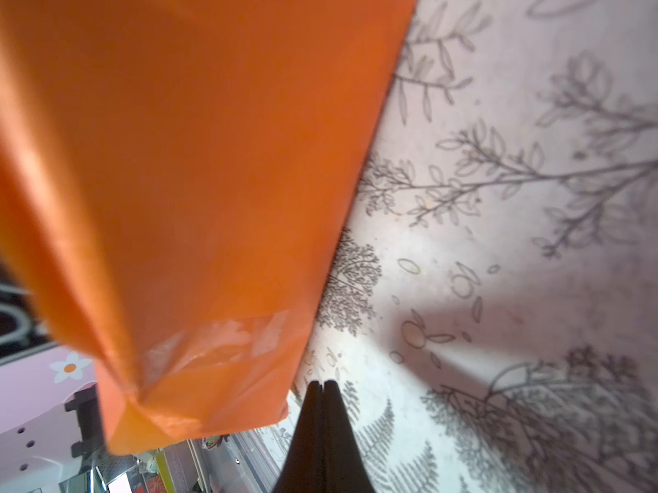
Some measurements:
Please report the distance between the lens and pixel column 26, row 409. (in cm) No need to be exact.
Approx. 53 cm.
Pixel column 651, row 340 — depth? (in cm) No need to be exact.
Approx. 5 cm.
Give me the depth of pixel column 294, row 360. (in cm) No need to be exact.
Approx. 14 cm.
